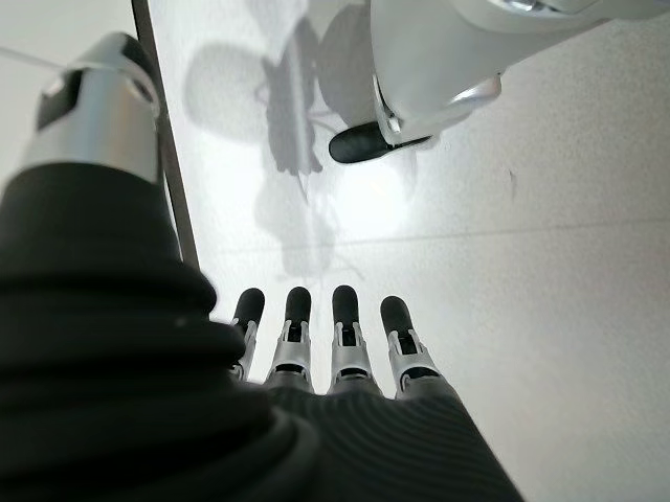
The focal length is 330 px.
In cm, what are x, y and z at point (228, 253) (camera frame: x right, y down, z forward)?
(-16.8, 4.0, 66.0)

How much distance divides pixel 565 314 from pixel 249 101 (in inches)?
28.85

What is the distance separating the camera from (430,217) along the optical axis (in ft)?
2.086

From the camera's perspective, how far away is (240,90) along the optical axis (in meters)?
0.592

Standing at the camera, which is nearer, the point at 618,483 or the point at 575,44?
the point at 575,44

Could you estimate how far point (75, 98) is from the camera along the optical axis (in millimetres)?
65

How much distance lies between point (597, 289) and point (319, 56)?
0.681 m

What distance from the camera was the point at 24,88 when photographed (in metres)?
0.327

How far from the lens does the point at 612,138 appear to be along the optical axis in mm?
592

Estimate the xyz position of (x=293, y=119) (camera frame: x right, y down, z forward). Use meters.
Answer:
(-0.034, -0.209, 0.602)

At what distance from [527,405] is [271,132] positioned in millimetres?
764

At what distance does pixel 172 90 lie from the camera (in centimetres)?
59.4

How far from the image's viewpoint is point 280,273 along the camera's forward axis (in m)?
0.668

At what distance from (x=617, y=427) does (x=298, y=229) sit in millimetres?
789

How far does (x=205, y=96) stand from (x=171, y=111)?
0.069 meters

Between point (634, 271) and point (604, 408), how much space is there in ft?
0.981

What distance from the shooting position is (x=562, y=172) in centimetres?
60.8

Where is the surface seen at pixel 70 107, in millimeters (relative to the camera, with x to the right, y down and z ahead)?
(-45, -24, 63)

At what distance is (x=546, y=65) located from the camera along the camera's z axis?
1.874 feet
